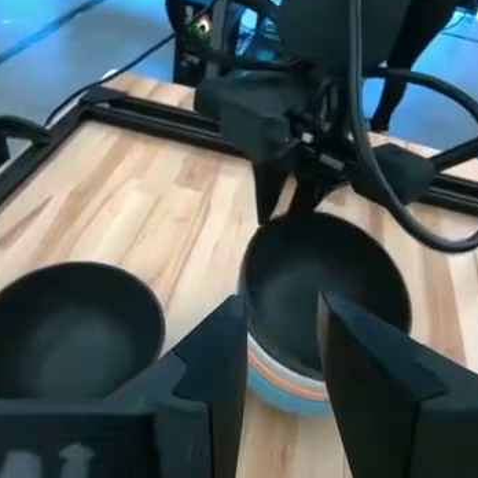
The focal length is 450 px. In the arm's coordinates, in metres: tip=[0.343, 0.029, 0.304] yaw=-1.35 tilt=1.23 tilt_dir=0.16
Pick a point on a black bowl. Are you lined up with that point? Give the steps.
Black bowl: pixel (67, 331)
Going straight down, the gripper lands: below the image
Error right in the image ≈ -0.126 m
Error up in the image ≈ 0.190 m
Image right, in the arm's axes = (cos(yaw), sin(yaw)) = (cos(-1.35), sin(-1.35)) = (0.219, -0.976)
Image up, in the arm's axes = (-sin(yaw), cos(yaw)) = (0.976, 0.219)
Move = error right × image right + error up × image up = -0.126 × (0.219, -0.976) + 0.190 × (0.976, 0.219) = (0.158, 0.165) m
Target = tip + move = (0.343, 0.029) + (0.158, 0.165) = (0.501, 0.194) m
Length of the move = √(0.158² + 0.165²) = 0.228 m
Lined up (within 0.02 m)? 0.228 ≥ 0.02, so no
